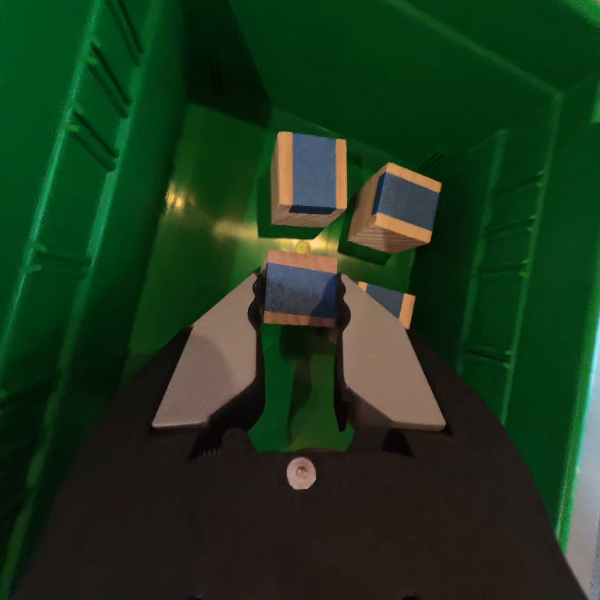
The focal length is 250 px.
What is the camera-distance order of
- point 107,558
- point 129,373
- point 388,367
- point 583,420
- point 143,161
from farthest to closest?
point 129,373 > point 143,161 > point 583,420 > point 388,367 > point 107,558

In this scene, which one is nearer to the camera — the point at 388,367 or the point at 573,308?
the point at 388,367

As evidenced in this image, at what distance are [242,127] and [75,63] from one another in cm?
10.1

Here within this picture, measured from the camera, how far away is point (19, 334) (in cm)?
8.0

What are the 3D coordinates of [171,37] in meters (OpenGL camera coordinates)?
(-0.063, 0.128, -0.123)

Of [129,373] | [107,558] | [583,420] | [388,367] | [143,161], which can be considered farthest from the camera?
[129,373]

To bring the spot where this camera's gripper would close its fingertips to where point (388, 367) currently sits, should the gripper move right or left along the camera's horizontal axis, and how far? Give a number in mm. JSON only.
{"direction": "right", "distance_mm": 28}

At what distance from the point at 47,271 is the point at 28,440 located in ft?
0.211

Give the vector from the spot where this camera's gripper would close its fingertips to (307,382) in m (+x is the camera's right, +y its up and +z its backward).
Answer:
(0.006, -0.072, -0.024)

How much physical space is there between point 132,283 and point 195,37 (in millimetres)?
137

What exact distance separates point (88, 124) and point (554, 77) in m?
0.204

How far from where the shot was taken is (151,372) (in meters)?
0.075

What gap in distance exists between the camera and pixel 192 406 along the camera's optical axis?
0.066 meters

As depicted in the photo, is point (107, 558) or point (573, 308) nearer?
point (107, 558)

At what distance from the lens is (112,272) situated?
0.119 m

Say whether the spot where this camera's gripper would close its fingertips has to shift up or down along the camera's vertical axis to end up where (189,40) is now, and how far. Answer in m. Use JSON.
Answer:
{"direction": "up", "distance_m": 0.128}

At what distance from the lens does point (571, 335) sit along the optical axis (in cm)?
10.6

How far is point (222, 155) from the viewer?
0.163m

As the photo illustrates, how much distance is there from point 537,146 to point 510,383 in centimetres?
12.5

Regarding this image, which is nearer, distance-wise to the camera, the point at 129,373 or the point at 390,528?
the point at 390,528

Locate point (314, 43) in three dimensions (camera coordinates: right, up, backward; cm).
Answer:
(0.7, 13.0, -12.8)

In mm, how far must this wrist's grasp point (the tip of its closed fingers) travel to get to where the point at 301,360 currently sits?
61

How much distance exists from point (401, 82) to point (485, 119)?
5.6 cm

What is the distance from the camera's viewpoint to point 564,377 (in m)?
0.106

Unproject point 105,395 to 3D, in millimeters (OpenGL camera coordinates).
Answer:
(-106, -52, -137)

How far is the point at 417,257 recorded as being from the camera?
0.638 ft

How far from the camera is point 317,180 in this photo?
137mm
